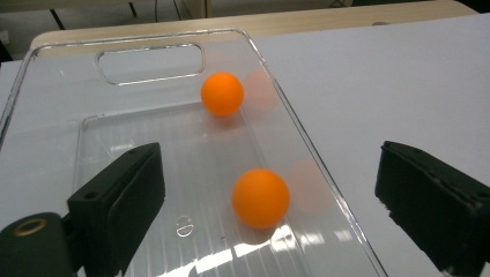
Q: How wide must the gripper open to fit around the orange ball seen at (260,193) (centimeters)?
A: 4
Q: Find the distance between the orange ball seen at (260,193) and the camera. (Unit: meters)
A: 0.16
